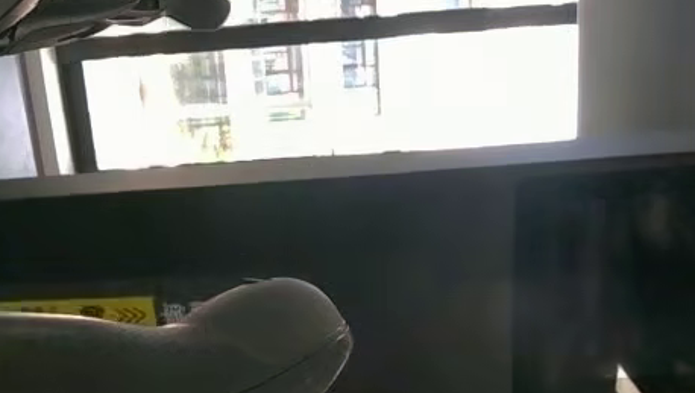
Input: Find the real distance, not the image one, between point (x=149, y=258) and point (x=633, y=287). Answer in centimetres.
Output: Approximately 24.5 cm.
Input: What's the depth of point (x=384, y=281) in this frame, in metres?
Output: Close to 0.338 m.
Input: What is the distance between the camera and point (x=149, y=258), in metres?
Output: Roughly 0.331 m from the viewpoint.
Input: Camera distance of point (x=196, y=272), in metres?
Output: I'd estimate 0.334 m.
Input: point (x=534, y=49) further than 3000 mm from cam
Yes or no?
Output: no
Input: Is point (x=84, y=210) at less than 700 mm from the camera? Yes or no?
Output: yes
